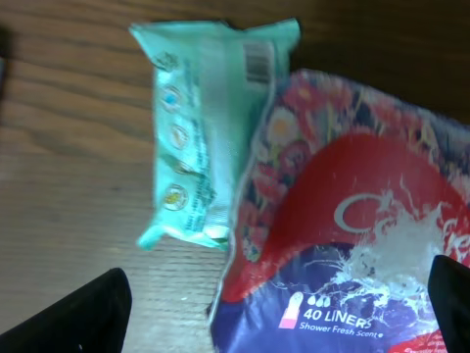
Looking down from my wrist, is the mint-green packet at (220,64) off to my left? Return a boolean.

True

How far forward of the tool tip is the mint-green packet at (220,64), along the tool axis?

0.089 meters

